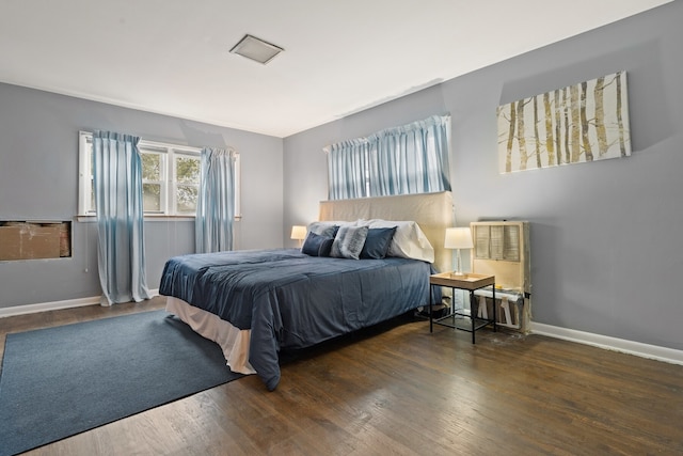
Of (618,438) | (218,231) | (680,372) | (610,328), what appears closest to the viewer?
(618,438)

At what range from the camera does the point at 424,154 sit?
3.91 meters

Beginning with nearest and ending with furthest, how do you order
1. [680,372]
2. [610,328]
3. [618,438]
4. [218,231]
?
[618,438]
[680,372]
[610,328]
[218,231]

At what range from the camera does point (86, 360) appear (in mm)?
2549

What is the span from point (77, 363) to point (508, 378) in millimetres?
3023

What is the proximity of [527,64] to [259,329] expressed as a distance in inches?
128

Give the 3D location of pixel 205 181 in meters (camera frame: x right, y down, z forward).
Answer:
(-2.03, -0.70, 5.07)

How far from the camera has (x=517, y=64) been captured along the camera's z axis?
321 centimetres

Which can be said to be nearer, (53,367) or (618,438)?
(618,438)

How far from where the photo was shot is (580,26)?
2.73 m

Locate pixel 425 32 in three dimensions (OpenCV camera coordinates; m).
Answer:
(0.69, -1.62, 2.82)

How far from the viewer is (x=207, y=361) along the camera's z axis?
8.27 ft

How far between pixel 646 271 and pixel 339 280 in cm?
230

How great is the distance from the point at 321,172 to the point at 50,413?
4218mm

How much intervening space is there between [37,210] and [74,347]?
207 cm

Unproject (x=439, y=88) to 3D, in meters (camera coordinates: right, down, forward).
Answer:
(1.10, -1.57, 3.83)

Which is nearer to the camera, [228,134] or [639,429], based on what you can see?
[639,429]

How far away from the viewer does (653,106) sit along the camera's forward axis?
2514 mm

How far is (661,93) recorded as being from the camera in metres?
2.48

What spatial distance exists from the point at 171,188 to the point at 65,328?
2.25 metres

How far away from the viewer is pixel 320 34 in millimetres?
2832

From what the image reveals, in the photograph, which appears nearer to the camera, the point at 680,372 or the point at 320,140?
the point at 680,372

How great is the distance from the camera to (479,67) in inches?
136
